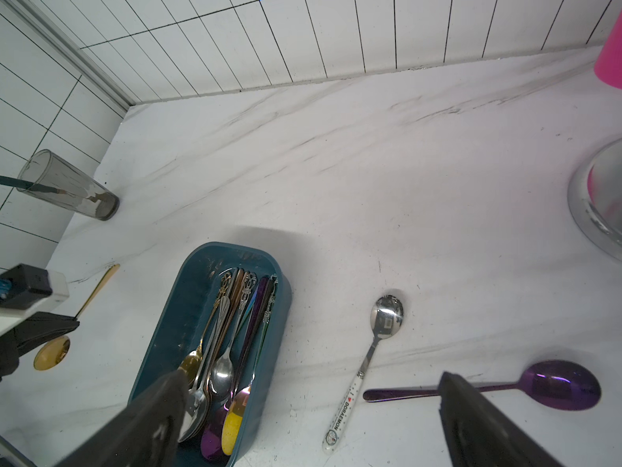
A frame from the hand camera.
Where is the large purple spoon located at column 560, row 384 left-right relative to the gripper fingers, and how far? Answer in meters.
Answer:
right by 0.221 meters
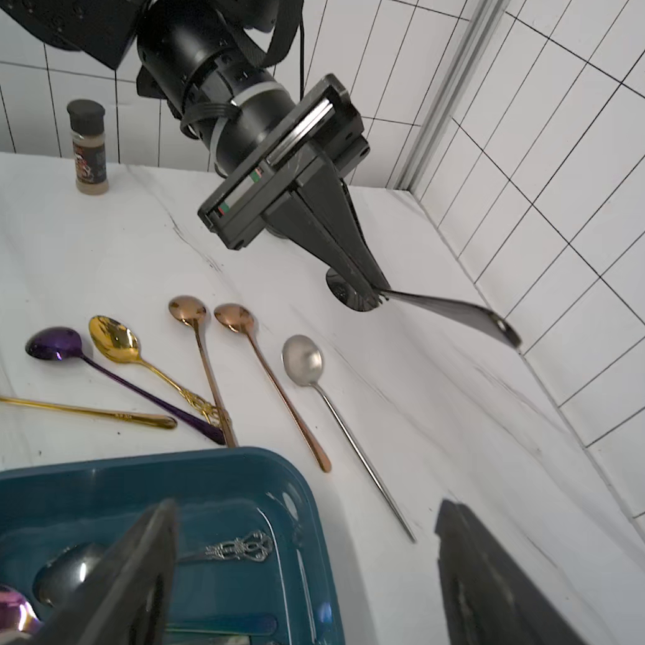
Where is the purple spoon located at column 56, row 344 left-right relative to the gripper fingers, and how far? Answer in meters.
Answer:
left by 0.237 meters
